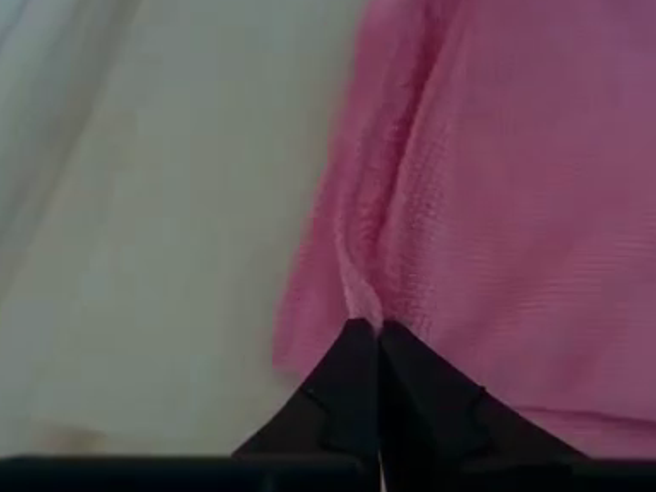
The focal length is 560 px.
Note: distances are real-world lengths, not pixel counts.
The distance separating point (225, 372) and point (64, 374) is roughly two inches.
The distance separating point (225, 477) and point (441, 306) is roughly four inches.
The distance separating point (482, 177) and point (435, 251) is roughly one inch.
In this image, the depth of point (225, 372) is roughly six inches.
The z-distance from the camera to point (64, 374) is six inches.
